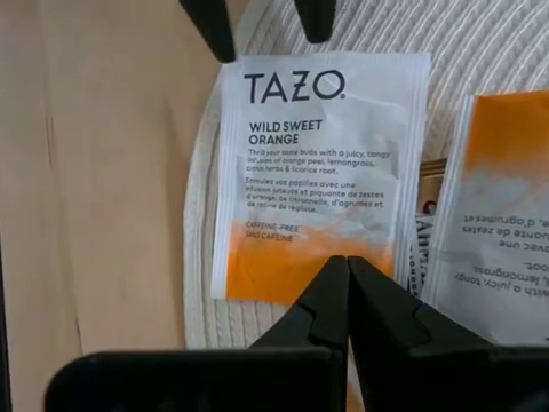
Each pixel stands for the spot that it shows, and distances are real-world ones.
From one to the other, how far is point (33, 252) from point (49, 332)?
3.2 centimetres

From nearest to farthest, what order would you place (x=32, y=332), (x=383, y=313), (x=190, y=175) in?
1. (x=383, y=313)
2. (x=190, y=175)
3. (x=32, y=332)

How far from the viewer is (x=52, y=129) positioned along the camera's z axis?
158 mm

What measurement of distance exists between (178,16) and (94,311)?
10.9cm

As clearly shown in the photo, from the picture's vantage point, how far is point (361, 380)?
83mm

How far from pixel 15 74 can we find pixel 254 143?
0.123 metres

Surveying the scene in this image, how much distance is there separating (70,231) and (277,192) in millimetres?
85

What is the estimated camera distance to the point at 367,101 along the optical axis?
0.104 m

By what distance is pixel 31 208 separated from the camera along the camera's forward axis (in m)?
0.158

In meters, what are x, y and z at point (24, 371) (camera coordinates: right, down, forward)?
(-0.093, 0.062, 0.148)

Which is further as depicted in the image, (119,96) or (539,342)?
(119,96)

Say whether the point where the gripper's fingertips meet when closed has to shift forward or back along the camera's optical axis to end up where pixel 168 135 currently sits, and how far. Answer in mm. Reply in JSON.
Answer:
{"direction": "forward", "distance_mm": 26}

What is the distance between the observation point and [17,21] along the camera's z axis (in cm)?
17.4

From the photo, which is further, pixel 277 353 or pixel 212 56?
pixel 212 56

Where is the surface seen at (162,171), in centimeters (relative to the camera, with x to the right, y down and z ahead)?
(-3.8, -1.2, 13.3)

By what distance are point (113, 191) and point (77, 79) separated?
51 mm

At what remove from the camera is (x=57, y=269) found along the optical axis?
14.7 centimetres

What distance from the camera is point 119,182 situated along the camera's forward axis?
0.140m

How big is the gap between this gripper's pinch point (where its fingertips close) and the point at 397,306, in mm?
38

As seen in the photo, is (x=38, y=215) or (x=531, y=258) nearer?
(x=531, y=258)

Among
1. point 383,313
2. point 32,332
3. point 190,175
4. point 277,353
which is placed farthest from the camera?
point 32,332

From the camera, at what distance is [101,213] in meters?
0.142

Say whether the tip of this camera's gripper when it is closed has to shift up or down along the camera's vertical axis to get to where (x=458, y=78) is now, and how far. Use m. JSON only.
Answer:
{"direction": "up", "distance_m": 0.054}

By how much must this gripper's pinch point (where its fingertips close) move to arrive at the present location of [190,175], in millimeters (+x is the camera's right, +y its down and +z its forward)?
(-50, -29, 21)

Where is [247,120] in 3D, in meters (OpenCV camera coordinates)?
(-0.008, -0.027, 0.120)

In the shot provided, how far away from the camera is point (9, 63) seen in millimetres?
174

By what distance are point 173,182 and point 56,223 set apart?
5.5cm
